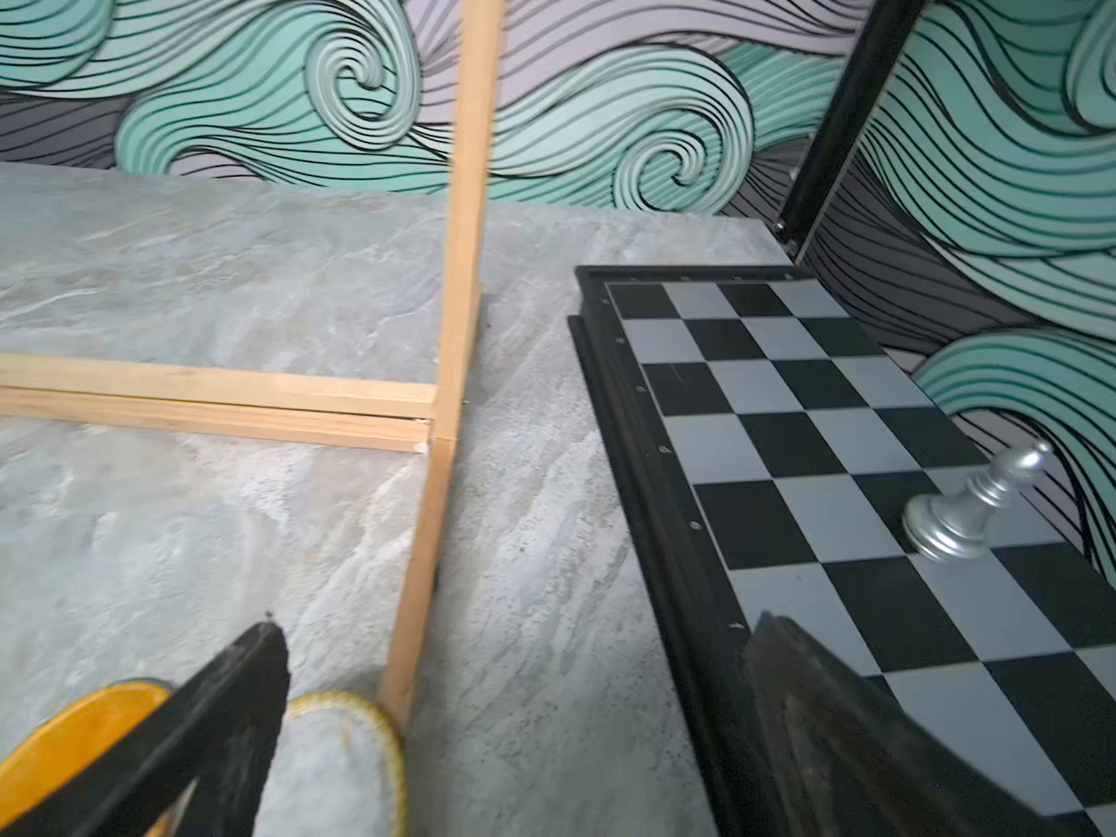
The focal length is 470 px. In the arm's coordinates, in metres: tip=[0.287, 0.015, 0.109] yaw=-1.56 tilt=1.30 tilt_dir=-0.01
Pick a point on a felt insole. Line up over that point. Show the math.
Felt insole: pixel (329, 768)
Going straight down, the gripper lands at: (490, 806)
Gap right in the picture ≈ -0.058 m
Gap up in the picture ≈ 0.009 m
Picture right, in the arm's axes = (cos(yaw), sin(yaw)) = (cos(-1.56), sin(-1.56)) = (0.011, -1.000)
Picture up, in the arm's axes = (-sin(yaw), cos(yaw)) = (1.000, 0.011)
Move = gap right × picture right + gap up × picture up = -0.058 × (0.011, -1.000) + 0.009 × (1.000, 0.011) = (0.008, 0.058) m
New position = tip + move = (0.287, 0.015) + (0.008, 0.058) = (0.295, 0.073) m
Length of the move = √(0.008² + 0.058²) = 0.059 m
Lined up before moving (within 0.02 m)? 0.059 ≥ 0.02, so no
